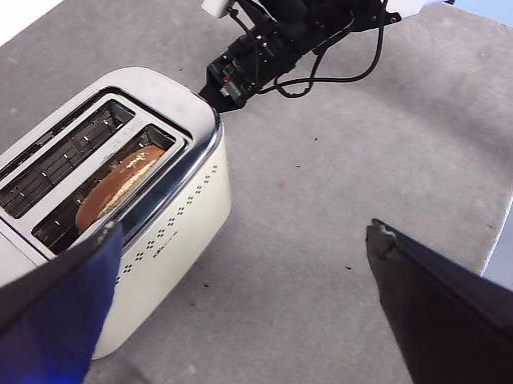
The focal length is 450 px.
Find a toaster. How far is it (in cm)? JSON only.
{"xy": [9, 221], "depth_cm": 37.9}
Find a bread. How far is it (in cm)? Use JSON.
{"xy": [107, 194], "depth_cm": 39.1}
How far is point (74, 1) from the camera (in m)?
0.827
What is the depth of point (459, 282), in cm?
9.1
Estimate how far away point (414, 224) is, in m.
0.557
